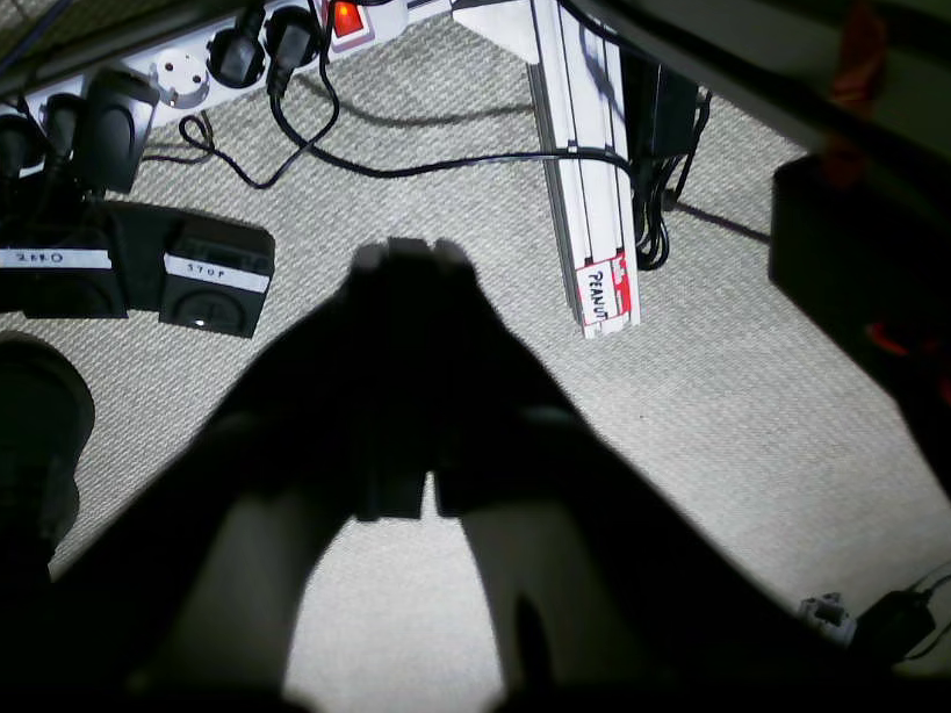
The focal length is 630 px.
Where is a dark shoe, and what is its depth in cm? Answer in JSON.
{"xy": [30, 420], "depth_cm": 62.8}
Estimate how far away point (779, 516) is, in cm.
89.2
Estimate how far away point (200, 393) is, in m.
0.687
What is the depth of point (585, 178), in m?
0.512
